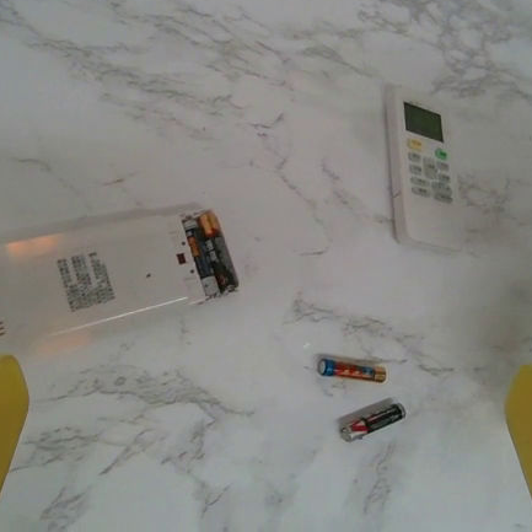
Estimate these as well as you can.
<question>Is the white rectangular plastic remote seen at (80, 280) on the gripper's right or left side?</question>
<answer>left</answer>
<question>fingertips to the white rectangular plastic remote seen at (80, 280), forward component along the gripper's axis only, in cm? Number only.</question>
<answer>11.6</answer>
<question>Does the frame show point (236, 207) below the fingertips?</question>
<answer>no</answer>
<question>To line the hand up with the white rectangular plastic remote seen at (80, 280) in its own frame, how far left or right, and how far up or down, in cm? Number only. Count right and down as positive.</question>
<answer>-8.9, 5.7</answer>
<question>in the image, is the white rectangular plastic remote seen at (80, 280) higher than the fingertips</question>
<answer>yes</answer>
